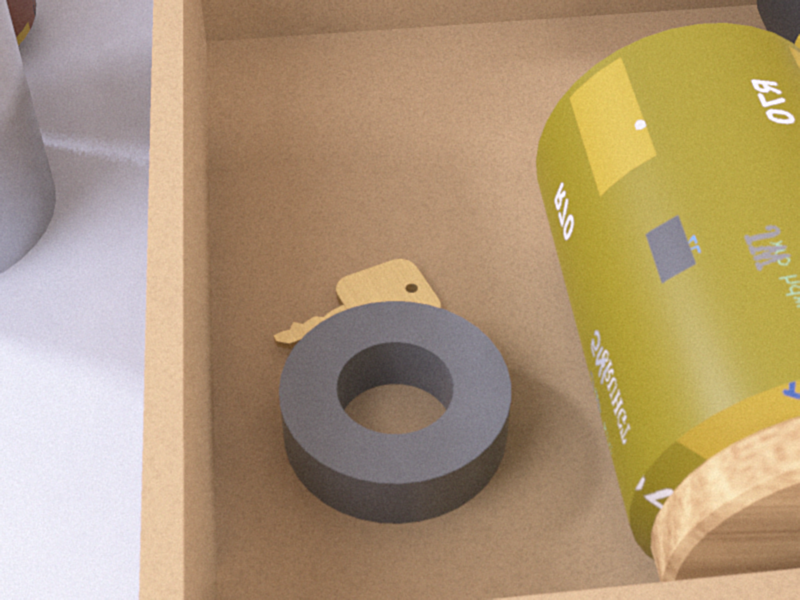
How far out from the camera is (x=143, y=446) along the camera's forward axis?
0.279m

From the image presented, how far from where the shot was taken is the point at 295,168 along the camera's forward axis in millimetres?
445

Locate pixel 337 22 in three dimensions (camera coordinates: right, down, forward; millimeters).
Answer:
(-23, -104, 493)

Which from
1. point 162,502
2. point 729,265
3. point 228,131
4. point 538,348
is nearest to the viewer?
point 162,502

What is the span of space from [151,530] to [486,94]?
0.828 ft

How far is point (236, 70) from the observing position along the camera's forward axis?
1.578ft

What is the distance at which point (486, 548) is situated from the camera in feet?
1.133

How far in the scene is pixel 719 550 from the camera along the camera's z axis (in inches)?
11.19

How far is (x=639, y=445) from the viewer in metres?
0.299

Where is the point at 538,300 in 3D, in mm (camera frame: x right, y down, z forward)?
(43, 0, 405)

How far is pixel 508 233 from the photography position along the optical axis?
0.424 m

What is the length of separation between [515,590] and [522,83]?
0.679 ft

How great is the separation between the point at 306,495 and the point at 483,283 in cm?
9.4

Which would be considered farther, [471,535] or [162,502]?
[471,535]

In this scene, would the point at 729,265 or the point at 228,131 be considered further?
the point at 228,131

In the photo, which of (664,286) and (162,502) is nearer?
(162,502)

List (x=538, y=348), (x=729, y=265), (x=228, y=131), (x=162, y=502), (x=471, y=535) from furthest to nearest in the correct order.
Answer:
(x=228, y=131) → (x=538, y=348) → (x=471, y=535) → (x=729, y=265) → (x=162, y=502)

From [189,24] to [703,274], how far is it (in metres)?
0.189

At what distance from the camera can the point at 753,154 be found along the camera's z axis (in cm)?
32.0

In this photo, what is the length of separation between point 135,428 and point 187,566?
0.114 metres

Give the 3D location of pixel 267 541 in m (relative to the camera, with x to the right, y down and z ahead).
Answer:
(-0.035, 0.064, 0.347)

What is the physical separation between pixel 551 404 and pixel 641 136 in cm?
8.5

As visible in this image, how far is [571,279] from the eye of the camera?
0.350m
